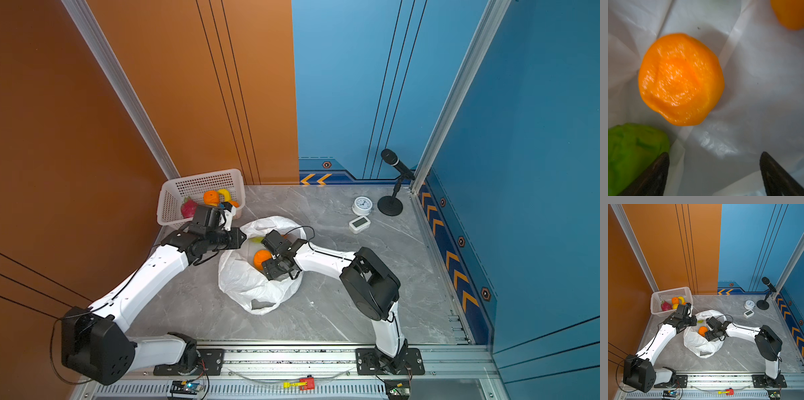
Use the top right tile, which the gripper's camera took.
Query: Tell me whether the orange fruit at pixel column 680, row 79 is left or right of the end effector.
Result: The orange fruit at pixel column 680, row 79? left.
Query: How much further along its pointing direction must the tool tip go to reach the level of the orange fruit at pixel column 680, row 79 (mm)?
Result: The orange fruit at pixel column 680, row 79: 24mm.
